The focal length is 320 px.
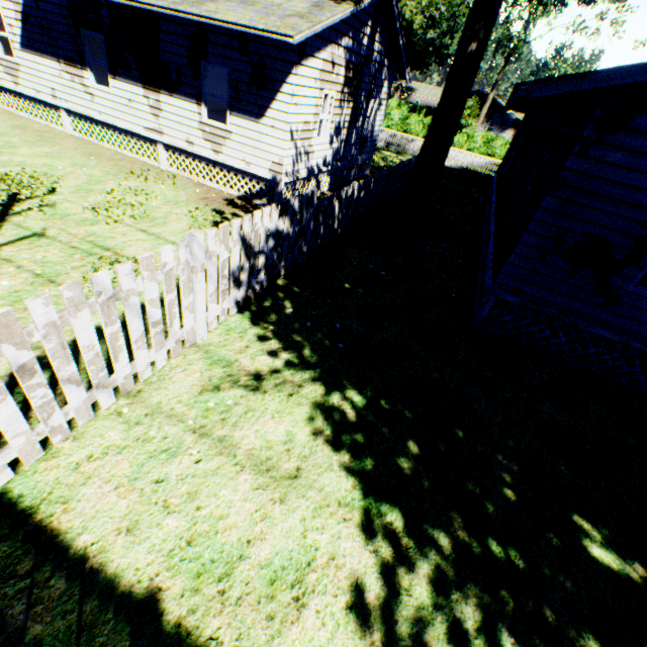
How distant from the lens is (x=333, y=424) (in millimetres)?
4797

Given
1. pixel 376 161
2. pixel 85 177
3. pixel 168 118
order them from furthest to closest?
pixel 376 161, pixel 168 118, pixel 85 177

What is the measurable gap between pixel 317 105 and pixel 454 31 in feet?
202

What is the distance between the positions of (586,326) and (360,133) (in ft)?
41.9

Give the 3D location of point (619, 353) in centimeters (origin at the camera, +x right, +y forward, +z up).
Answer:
(623, 681, -63)

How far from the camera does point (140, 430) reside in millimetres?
4148

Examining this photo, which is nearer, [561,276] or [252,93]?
[561,276]

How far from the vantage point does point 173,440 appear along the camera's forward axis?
163 inches

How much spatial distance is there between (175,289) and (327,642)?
4233 mm

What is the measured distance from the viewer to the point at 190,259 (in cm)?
448

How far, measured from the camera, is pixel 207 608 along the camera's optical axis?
2.96 meters

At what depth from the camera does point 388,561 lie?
11.6ft

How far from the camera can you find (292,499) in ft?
12.6

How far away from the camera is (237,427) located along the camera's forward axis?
175 inches

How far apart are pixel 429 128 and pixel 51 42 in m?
13.7

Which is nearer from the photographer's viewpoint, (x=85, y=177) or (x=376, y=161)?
(x=85, y=177)

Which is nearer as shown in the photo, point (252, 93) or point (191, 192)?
point (252, 93)

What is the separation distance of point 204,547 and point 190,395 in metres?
1.99

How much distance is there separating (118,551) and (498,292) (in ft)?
24.8

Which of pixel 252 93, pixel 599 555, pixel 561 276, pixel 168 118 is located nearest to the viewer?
pixel 599 555

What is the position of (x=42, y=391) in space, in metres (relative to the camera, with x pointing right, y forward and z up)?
(-2.86, 3.29, -0.70)

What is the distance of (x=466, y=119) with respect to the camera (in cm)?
3578

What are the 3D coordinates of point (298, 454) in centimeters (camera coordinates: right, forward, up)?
(-33, 432, -175)
